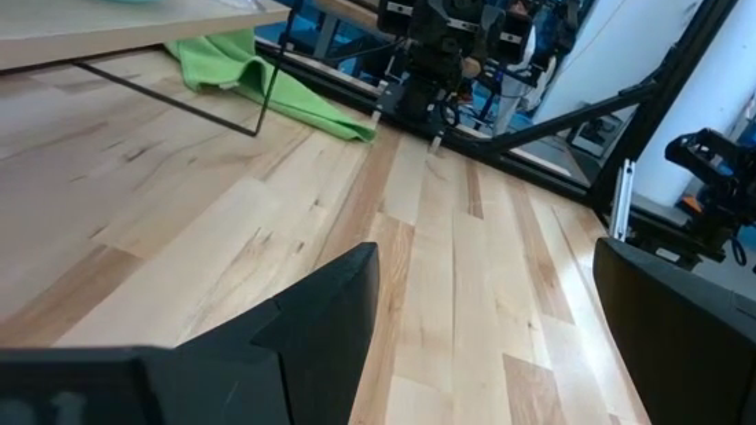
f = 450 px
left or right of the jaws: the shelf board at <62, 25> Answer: Left
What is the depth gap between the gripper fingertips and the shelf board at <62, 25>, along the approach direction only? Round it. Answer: 10 cm
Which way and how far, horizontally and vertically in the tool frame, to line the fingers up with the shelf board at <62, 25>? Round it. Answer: Left: 18 cm, up: 5 cm
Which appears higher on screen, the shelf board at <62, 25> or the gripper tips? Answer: The shelf board at <62, 25>
